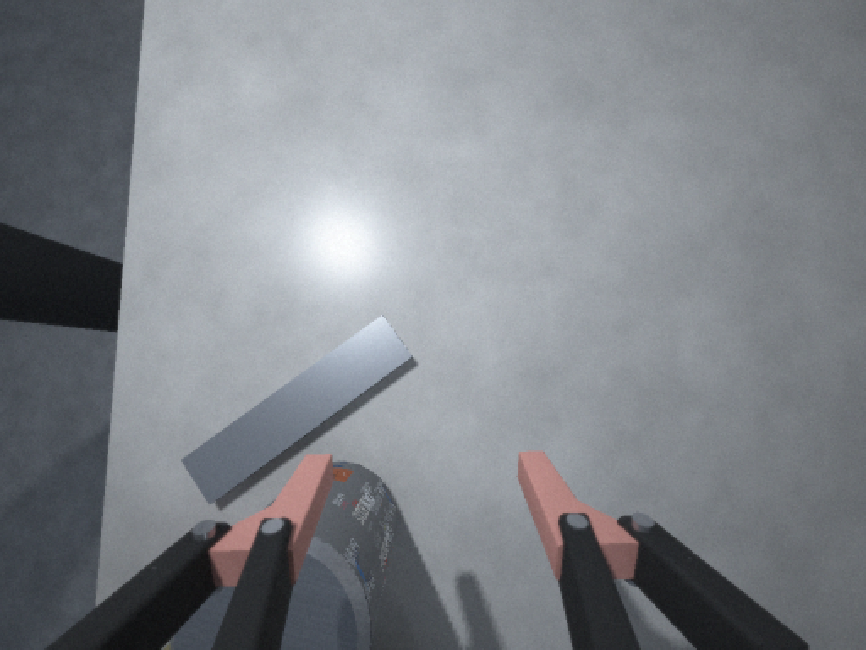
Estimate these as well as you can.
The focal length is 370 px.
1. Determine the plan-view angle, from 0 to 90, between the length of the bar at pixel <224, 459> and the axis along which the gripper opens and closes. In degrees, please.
Approx. 36 deg
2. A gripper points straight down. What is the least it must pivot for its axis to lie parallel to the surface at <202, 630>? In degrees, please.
Approx. 90 deg
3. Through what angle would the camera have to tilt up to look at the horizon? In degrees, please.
Approx. 84 deg
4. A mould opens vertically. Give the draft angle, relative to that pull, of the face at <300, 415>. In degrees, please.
Approx. 90 deg
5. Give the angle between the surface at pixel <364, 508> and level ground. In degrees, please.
Approx. 90 deg
